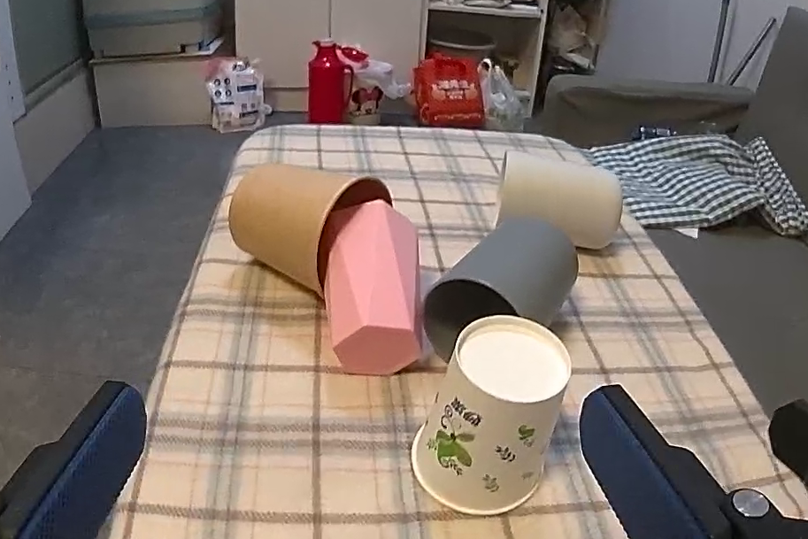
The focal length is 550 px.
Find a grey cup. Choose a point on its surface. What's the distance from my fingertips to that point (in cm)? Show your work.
Where the fingertips would meet: at (359, 377), depth ≈ 13.1 cm
Grey cup: at (521, 270), depth ≈ 30.6 cm
Ahead = object depth − fingertip depth = 30.6 − 13.1 = 17.5 cm
Right of the fingertips ≈ 9.4 cm
Down from the fingertips ≈ -1.5 cm
Total distance = √(ahead² + right² + down²) = √(17.5² + 9.4² + (-1.5)²) = 19.9 cm
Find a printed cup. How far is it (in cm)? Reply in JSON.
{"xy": [477, 454], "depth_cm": 22.4}
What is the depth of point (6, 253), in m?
1.248
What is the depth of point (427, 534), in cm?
23.3
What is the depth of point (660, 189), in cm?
94.0
